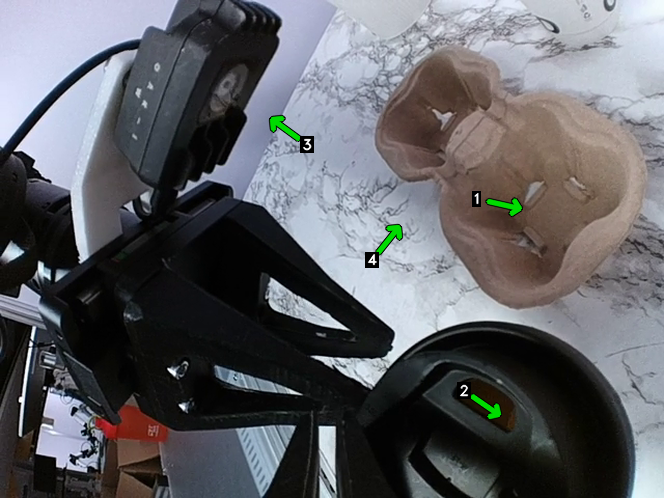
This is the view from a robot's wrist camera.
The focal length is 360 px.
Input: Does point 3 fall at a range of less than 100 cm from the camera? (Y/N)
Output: Y
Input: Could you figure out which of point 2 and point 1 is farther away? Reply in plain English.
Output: Point 1, by depth.
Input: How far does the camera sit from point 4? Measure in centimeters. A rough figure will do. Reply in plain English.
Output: Somewhere near 29 cm.
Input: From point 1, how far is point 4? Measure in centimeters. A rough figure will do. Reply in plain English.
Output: Around 11 cm, point to point.
